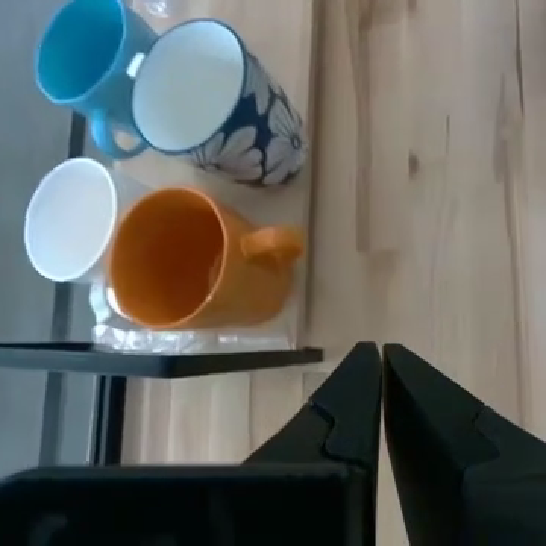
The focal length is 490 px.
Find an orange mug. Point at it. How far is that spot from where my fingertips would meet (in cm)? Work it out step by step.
Where the fingertips would meet: at (380, 363), depth ≈ 11.0 cm
Orange mug: at (200, 267), depth ≈ 36.7 cm
Forward = object depth - fingertip depth = 36.7 - 11.0 = 25.7 cm
Right of the fingertips ≈ -11.0 cm
Down from the fingertips ≈ -2.6 cm
Straight-line distance = sqrt(forward^2 + right^2 + down^2) = sqrt(25.7^2 + (-11.0)^2 + (-2.6)^2) = 28.1 cm
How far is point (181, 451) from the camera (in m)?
0.432
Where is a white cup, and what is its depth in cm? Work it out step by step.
Pixel: (85, 194)
Edge pixels: (44, 276), (107, 167)
Size in the image = sqrt((107 - 44)^2 + (276 - 167)^2) = 126 px
Real size ≈ 8.6 cm
Distance from the camera = focal length * real size / size in the image = 490 * 8.6 / 126 = 33.4 cm
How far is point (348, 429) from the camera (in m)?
0.066
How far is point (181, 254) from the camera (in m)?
0.342
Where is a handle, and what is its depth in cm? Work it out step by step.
Pixel: (275, 243)
Edge pixels: (241, 246), (304, 246)
Size in the image = 304 - 241 = 63 px
Real size ≈ 3.6 cm
Distance from the camera = focal length * real size / size in the image = 490 * 3.6 / 63 = 28.0 cm
